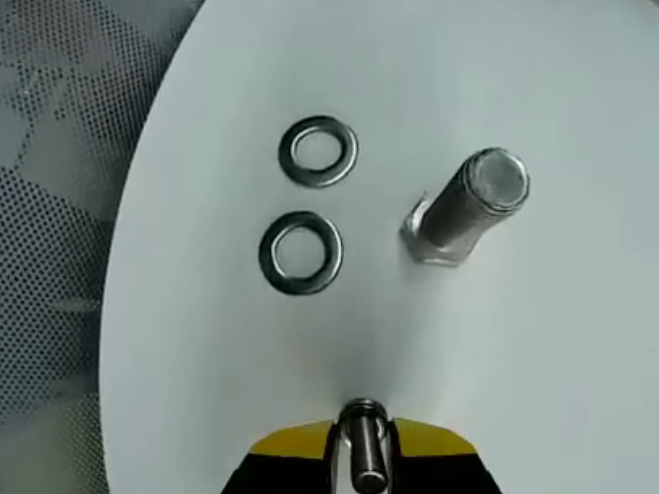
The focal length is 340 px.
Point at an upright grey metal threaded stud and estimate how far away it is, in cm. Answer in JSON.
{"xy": [469, 204], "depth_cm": 8.3}
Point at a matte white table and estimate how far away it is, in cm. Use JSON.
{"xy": [585, 370], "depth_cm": 13.5}
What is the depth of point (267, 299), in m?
0.142
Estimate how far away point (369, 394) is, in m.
0.136
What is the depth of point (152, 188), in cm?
14.9
